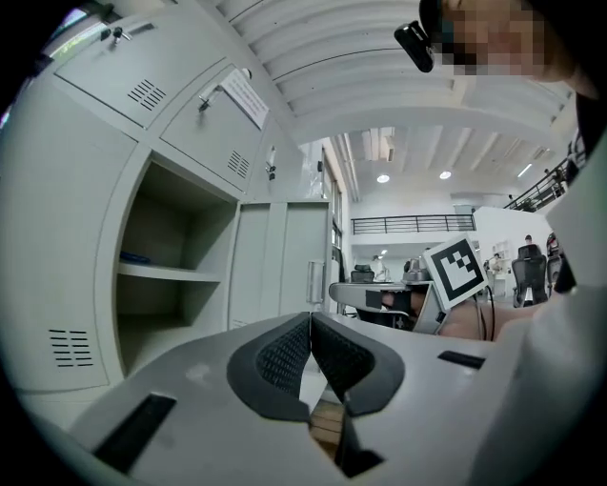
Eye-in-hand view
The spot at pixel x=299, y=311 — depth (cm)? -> Around 30.1 centimeters
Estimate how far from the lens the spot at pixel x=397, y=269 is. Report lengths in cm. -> Around 506.2 centimeters
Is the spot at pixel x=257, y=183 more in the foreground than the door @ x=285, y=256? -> No
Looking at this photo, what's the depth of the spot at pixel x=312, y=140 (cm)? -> Around 145.5 centimeters
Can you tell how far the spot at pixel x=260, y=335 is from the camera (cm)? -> Around 6.7 centimeters
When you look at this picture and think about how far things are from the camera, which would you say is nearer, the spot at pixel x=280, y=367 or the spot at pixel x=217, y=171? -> The spot at pixel x=280, y=367
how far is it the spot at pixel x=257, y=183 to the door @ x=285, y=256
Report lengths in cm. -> Around 27.1 centimeters
